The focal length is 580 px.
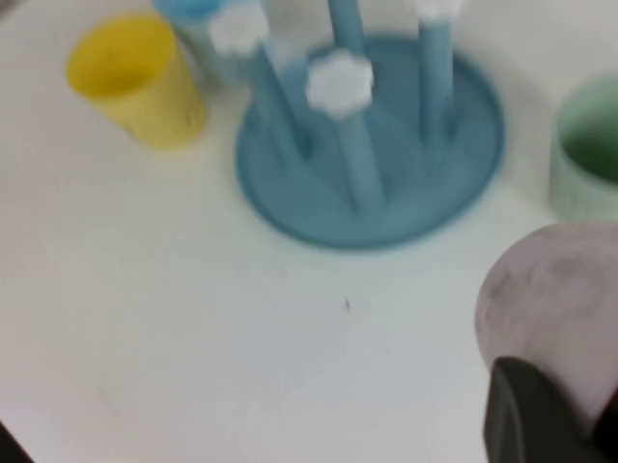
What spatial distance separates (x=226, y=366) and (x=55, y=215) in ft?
0.623

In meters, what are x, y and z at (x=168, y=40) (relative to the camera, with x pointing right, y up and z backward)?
(-0.093, 0.137, -0.397)

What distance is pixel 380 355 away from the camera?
35.5cm

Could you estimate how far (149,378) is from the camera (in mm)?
382

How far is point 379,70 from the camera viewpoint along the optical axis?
0.448 m

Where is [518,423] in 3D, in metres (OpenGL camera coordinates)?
(0.033, -0.028, -0.093)

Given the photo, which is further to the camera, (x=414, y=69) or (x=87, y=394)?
(x=414, y=69)

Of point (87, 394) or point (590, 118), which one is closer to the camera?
point (590, 118)

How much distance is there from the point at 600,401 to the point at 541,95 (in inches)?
14.28

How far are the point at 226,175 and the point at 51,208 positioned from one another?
141mm

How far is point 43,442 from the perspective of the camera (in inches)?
14.97

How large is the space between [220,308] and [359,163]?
138mm

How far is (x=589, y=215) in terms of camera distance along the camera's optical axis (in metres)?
0.311

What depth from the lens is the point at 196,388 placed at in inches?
14.64

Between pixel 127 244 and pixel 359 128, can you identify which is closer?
pixel 359 128

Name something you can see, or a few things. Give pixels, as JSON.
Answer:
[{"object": "cup", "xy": [555, 300]}]

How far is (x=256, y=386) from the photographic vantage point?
0.363m

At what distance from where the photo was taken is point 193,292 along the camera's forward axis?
39.9 cm
